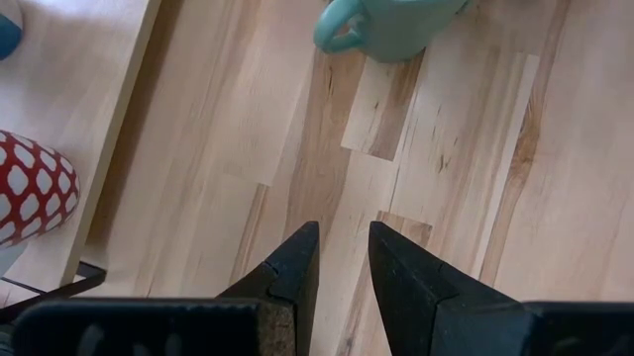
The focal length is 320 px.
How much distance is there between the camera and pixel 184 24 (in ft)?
0.90

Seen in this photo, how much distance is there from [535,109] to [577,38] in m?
0.07

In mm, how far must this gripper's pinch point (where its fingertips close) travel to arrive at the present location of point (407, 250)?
30

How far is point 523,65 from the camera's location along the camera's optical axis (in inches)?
9.92

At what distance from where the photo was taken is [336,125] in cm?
26.1

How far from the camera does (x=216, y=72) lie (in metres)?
0.27

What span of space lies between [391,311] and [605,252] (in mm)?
250

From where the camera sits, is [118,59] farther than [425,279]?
Yes

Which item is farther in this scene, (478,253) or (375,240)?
(478,253)

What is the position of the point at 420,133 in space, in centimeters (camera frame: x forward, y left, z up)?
(25.5, -8.1, 3.7)

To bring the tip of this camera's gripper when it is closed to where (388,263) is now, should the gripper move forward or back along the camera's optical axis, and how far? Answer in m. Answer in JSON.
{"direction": "back", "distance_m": 0.023}

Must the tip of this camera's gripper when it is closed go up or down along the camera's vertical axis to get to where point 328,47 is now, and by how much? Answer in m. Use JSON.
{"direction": "up", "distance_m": 0.104}

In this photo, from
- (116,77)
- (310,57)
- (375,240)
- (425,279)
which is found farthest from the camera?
(310,57)

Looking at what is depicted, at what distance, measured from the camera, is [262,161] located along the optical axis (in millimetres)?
263

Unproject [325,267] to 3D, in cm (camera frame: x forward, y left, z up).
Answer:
(25.5, -0.5, -6.9)

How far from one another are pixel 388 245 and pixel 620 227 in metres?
0.26

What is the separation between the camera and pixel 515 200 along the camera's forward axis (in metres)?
0.25

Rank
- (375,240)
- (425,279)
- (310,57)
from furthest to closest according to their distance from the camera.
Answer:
(310,57), (375,240), (425,279)

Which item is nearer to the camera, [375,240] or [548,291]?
[375,240]

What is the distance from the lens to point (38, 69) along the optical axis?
0.23 m

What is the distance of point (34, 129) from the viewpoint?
232 mm

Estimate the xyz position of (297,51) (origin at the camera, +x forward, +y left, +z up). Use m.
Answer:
(0.266, 0.018, 0.108)

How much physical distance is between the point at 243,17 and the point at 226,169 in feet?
0.43

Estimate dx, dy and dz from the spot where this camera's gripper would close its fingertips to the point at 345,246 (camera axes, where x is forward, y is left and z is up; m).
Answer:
(0.145, -0.011, -0.033)

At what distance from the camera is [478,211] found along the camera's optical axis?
248 millimetres

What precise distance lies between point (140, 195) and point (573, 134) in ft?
1.16

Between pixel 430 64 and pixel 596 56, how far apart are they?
12.8 cm
